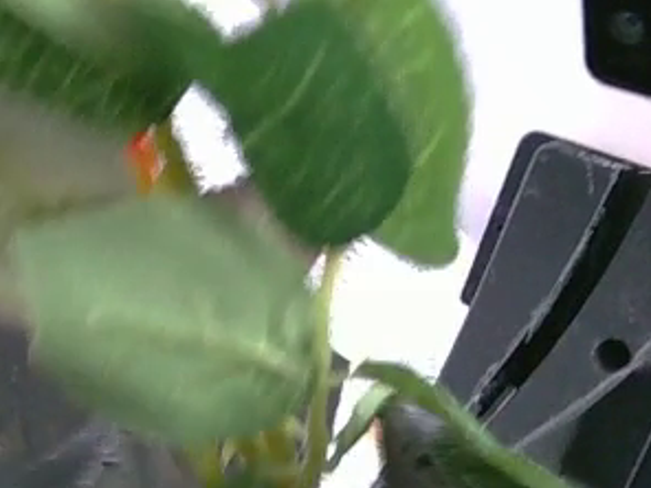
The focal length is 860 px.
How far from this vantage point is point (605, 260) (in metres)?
0.202

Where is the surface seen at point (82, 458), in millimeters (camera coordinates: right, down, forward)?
(-31, 27, 106)

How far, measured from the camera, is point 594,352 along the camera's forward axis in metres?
0.190

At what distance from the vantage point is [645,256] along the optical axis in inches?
7.63

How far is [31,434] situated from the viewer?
1.418 feet

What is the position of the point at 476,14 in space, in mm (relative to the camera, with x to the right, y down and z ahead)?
(118, -181, 698)

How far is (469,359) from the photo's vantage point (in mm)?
197

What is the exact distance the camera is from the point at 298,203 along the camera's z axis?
11.5cm

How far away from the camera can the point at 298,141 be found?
0.363 feet

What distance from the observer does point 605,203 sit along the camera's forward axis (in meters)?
0.203

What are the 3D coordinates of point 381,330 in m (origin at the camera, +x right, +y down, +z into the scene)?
(0.041, 0.065, 0.635)

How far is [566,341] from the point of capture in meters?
0.192
